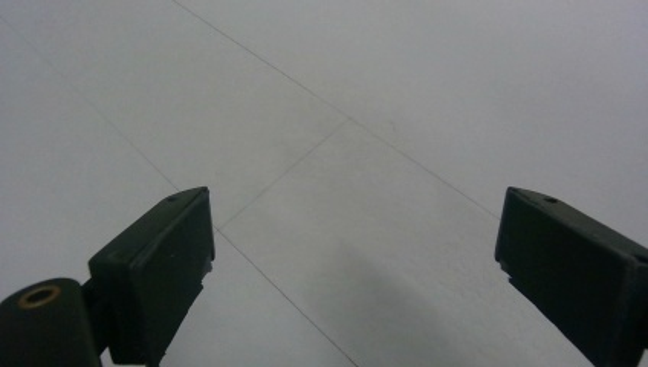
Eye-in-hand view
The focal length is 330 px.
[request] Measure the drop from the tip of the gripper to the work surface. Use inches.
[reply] The drop is 1.6in.
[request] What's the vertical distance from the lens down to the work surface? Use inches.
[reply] The camera is at 5.5in.
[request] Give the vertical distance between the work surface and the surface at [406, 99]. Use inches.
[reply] It's 0.0in up.
